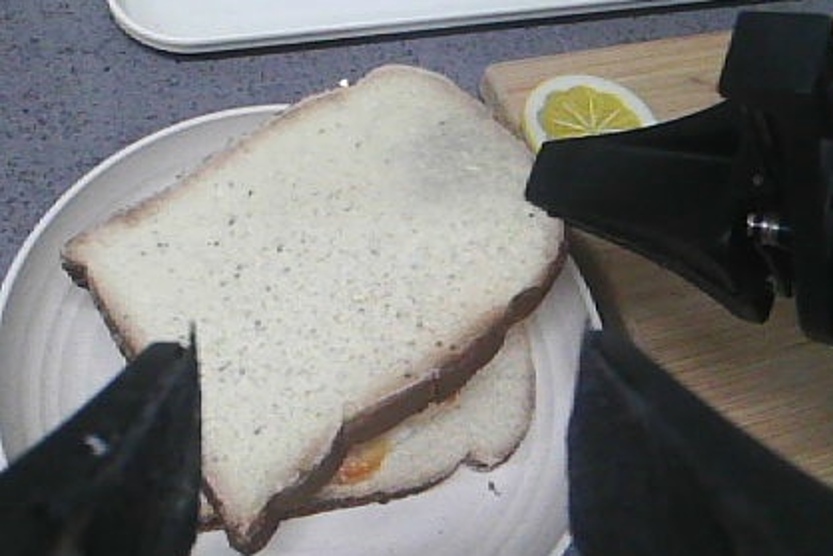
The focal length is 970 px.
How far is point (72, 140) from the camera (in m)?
0.381
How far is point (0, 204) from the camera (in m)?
0.359
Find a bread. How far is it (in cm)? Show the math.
Position in the image: (351, 256)
Opposite edges: (253, 137), (417, 410)
Span in the image = sqrt((417 - 253)^2 + (410 - 137)^2) = 318 px
True span: about 10.2 cm
Depth = focal length * true span / span in the image = 970 * 10.2 / 318 = 31.1 cm
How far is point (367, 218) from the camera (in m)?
0.302
